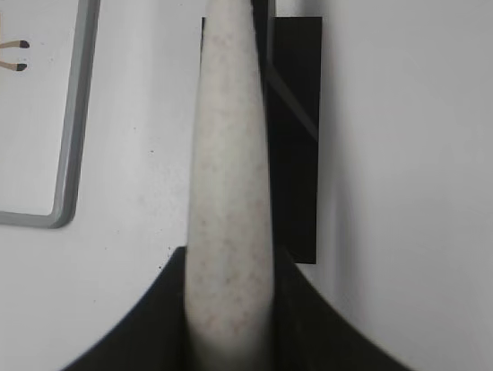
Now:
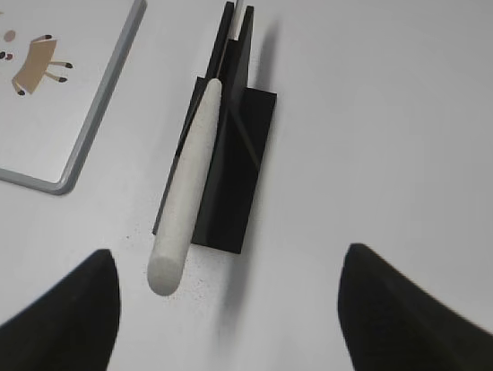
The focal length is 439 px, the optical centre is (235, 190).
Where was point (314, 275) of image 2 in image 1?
[425, 271]
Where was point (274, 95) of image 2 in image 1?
[319, 20]
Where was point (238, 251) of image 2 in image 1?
[313, 260]
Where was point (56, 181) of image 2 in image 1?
[49, 211]
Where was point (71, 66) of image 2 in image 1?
[27, 45]
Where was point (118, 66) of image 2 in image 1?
[91, 29]
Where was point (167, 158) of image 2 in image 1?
[187, 147]
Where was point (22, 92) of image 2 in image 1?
out of view
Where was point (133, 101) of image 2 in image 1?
[122, 74]
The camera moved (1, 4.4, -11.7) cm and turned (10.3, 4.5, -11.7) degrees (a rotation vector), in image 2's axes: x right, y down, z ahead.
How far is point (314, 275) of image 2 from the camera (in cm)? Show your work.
Same point in image 1: (425, 271)
Lens distortion: small
Without the rotation = (425, 271) rotated by (-10.3, -4.5, 11.7) degrees = (366, 387)
Disparity in y = 387 - 275 = 112 px
Pixels from centre = 387 - 190 = 197 px
Depth = (focal length × move down - pixels from centre × move ahead) / disparity = (439 × 4.4 - 197 × (-11.7)) / 112 = (1931.6 - (-2304.9)) / 112 = 4236.5 / 112 = 37.8 cm
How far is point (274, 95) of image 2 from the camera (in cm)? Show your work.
Same point in image 1: (319, 20)
Lens distortion: small
Without the rotation = (319, 20) rotated by (-10.3, -4.5, 11.7) degrees = (304, 122)
Disparity in x = 304 - 274 = 30 px
Pixels from centre = 304 - 235 = 69 px
Depth = (focal length × move right - pixels from centre × move ahead) / disparity = (439 × 1 - 69 × (-11.7)) / 30 = (439 - (-807.3)) / 30 = 1246.3 / 30 = 41.5 cm
